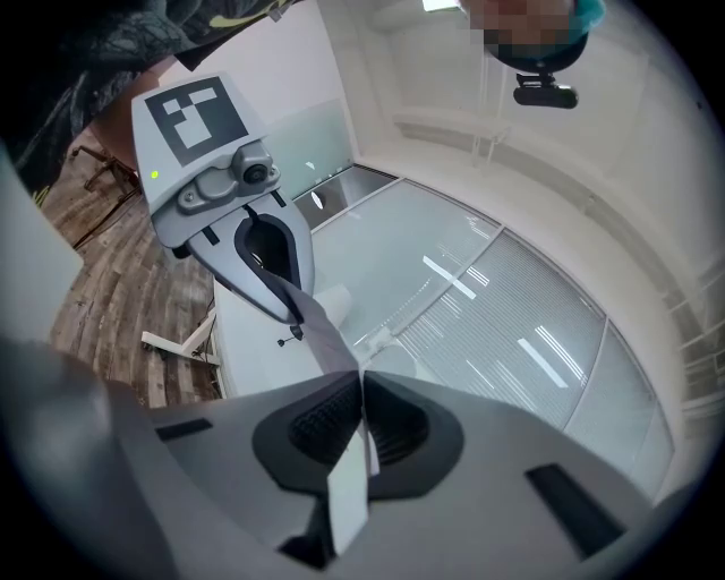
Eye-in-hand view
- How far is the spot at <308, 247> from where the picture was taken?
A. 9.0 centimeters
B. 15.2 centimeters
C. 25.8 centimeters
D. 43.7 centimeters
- B.
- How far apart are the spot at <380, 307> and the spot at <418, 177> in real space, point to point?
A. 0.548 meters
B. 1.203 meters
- B.
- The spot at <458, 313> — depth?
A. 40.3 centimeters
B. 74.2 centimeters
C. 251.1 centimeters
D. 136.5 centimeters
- B.
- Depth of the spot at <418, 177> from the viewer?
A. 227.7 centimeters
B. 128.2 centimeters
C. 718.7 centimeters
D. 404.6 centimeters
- B.
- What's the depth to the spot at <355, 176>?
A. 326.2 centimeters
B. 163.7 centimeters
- B.
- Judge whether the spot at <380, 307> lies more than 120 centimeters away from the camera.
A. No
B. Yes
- A.
